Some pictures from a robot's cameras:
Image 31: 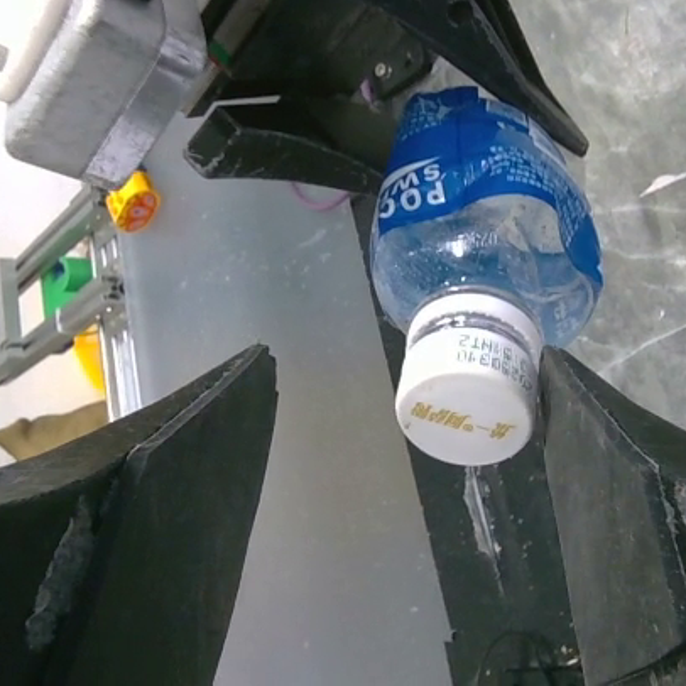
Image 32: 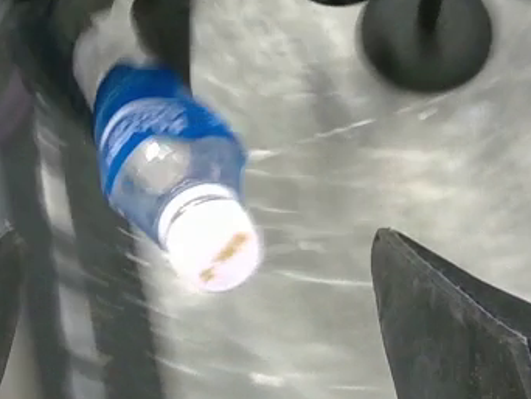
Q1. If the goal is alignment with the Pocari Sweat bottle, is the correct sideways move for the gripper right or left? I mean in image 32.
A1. Left

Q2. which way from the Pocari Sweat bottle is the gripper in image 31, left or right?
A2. Left

